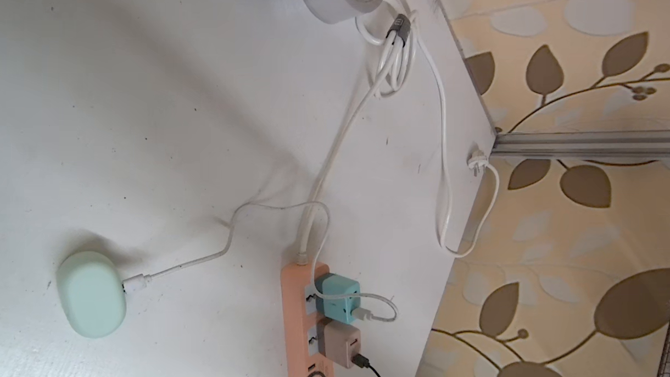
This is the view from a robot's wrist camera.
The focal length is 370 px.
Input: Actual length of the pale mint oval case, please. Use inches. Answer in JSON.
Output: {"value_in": 2.3}
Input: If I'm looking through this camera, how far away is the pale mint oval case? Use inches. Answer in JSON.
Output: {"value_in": 10.2}
